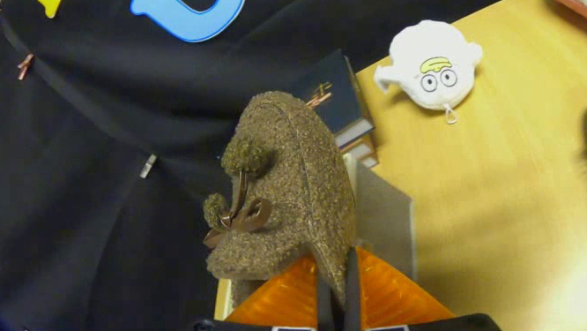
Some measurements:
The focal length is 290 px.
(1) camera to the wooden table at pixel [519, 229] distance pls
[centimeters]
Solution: 26.8 centimeters.
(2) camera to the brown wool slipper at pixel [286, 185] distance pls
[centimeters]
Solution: 14.7 centimeters.
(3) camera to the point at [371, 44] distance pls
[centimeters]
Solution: 71.5 centimeters.
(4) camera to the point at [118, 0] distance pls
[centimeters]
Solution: 60.7 centimeters.
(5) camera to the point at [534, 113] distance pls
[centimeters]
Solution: 30.8 centimeters.
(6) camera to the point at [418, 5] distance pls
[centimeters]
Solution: 59.3 centimeters.
